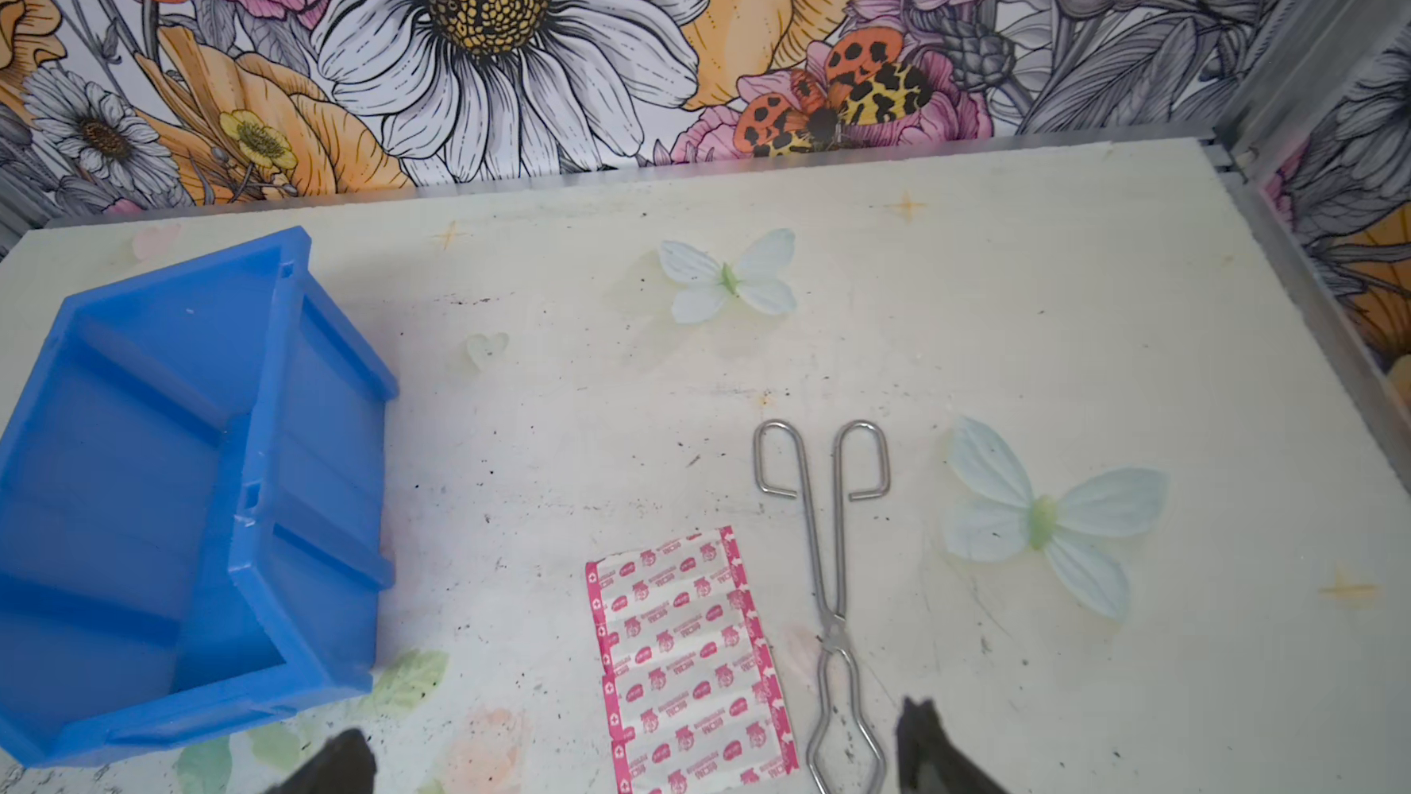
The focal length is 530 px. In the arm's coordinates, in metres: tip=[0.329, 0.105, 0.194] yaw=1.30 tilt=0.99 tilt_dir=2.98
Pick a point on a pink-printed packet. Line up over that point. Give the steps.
Pink-printed packet: at (699, 728)
Where the gripper would land: (696, 763)
Offset right in the picture ≈ 0.002 m
Offset up in the picture ≈ 0.014 m
Picture right, in the arm's axes = (cos(yaw), sin(yaw)) = (cos(1.30), sin(1.30)) = (0.267, 0.964)
Picture up, in the arm's axes = (-sin(yaw), cos(yaw)) = (-0.964, 0.267)
Move = offset right · picture right + offset up · picture up = 0.002 · (0.267, 0.964) + 0.014 · (-0.964, 0.267) = (-0.013, 0.006) m
Goal = tip + move = (0.329, 0.105) + (-0.013, 0.006) = (0.316, 0.111) m
Length of the move = √((-0.013)² + 0.006²) = 0.014 m
Lined up before moving (within 0.02 m)? 0.014 < 0.02, so yes
